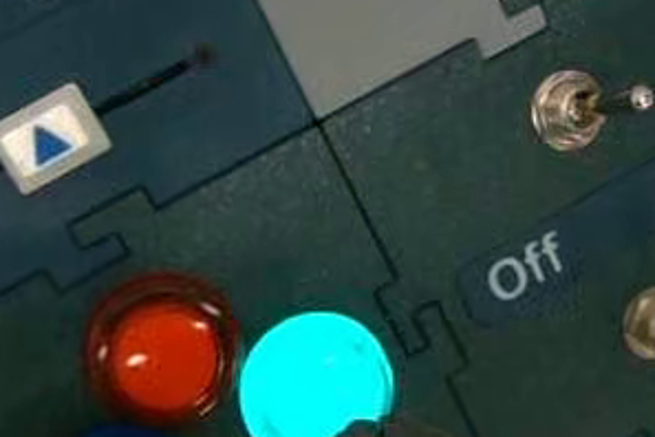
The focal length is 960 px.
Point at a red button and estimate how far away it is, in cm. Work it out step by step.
Position in the image: (159, 338)
Opposite edges: (160, 274), (160, 424)
Apparent span = 424 - 274 = 150 px
Physical span ≈ 3.0 cm
Depth = focal length · physical span / apparent span = 960 · 3.0 / 150 = 19.2 cm
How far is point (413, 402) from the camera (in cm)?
20.9
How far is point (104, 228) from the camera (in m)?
0.188
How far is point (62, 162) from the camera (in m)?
0.173
